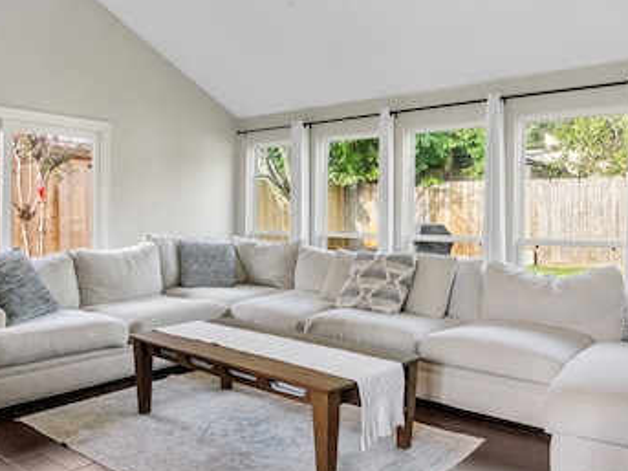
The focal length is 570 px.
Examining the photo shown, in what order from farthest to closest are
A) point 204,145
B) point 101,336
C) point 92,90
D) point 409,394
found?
point 204,145 → point 92,90 → point 101,336 → point 409,394

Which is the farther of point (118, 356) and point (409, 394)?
point (118, 356)

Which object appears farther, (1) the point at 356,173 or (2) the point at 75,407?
(1) the point at 356,173

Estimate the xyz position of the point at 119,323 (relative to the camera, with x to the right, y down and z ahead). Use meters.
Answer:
(-1.31, 0.59, 3.84)

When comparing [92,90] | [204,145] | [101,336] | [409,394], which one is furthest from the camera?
[204,145]

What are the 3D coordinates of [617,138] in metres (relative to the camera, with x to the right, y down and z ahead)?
(2.28, -0.73, 4.39)

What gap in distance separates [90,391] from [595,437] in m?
2.89

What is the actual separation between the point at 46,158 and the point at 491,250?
3.93 meters

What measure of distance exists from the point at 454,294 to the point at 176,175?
10.7 feet

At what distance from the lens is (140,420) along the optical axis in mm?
3179

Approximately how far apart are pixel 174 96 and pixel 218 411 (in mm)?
3711

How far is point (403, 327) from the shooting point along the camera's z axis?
371 cm

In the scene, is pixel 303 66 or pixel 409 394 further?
pixel 303 66

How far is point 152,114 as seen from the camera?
5.77m

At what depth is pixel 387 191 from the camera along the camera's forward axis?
17.8 feet

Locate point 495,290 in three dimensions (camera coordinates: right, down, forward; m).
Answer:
(1.23, 0.37, 3.97)

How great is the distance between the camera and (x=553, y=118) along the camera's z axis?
4631 mm

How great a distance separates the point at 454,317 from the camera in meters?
4.09

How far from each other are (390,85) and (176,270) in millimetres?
2605

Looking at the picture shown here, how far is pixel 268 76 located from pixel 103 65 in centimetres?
157

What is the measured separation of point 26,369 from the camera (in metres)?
3.34

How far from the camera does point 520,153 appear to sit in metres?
4.79

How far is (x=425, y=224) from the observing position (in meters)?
5.43
